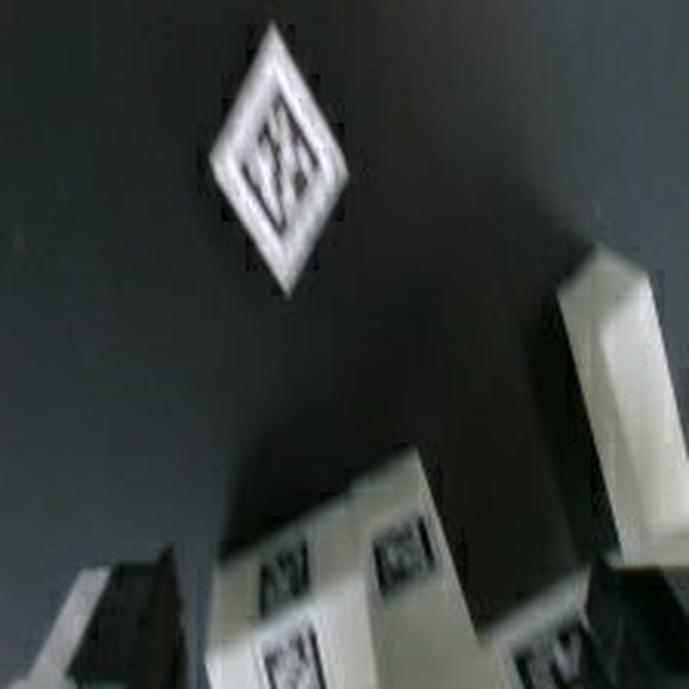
camera-to-spot at 290,302 distance (m): 0.19
camera-to-spot at 481,505 distance (m): 0.21
camera-to-spot at 250,607 distance (m): 0.18
camera-to-spot at 432,426 distance (m): 0.21
camera-to-spot at 146,542 distance (m): 0.20
camera-to-spot at 419,389 distance (m): 0.20
the spot at 398,189 range from camera (m): 0.19
the spot at 290,302 ↔ the spot at 432,426 distance (m): 0.07
